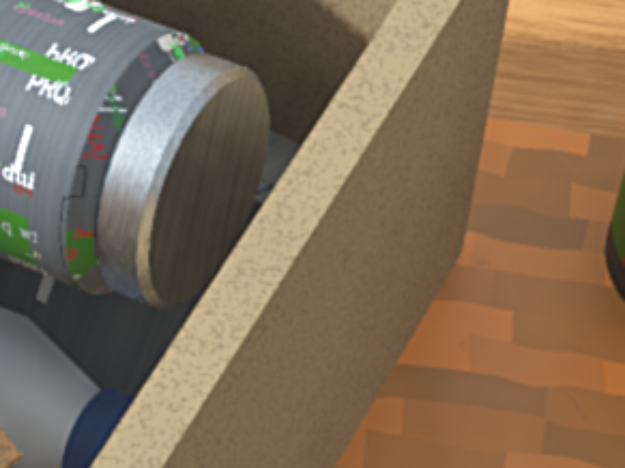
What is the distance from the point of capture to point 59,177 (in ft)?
1.896

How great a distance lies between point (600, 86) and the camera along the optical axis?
0.808 metres

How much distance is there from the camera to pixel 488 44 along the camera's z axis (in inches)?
26.07

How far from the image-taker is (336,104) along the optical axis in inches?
23.00

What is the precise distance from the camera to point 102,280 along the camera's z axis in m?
0.601

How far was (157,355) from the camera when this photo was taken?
2.176 ft

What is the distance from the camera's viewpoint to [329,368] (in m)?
0.650

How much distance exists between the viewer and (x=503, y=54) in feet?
2.667
